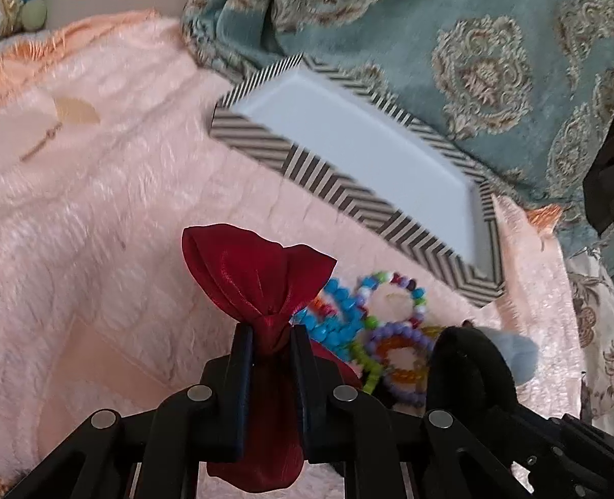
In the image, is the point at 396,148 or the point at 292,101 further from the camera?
the point at 396,148

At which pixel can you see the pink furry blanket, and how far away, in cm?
(19, 252), 12.0 cm

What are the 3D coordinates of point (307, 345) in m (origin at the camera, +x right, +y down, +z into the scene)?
(0.000, 0.032, 0.103)

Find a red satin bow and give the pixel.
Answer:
(258,279)

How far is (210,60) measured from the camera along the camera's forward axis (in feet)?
1.101

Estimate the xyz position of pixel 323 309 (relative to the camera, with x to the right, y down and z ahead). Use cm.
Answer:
(1.1, 3.8, 19.9)

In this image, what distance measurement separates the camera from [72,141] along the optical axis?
7.94 inches

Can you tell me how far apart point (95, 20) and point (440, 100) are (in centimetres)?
56.5

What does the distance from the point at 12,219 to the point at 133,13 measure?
465mm

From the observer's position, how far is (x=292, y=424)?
102 millimetres

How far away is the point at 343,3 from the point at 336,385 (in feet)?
1.584

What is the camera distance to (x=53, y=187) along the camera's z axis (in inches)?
6.69

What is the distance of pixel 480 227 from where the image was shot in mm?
369

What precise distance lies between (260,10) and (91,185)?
1.159ft

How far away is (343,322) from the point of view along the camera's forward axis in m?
0.207

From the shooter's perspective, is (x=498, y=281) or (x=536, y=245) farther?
(x=536, y=245)

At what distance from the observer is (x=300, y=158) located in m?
0.253

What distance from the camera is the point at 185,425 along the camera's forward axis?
0.061 m
